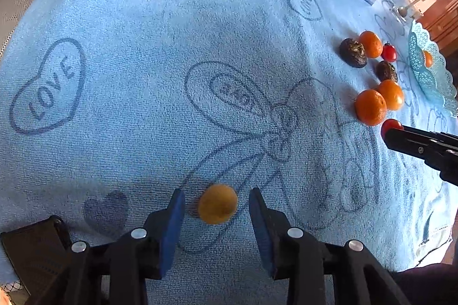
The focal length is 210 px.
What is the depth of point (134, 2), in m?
0.15
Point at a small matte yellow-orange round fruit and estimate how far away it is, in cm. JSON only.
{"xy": [217, 203], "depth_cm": 12.7}
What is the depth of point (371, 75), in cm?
21.1
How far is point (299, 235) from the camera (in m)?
0.07
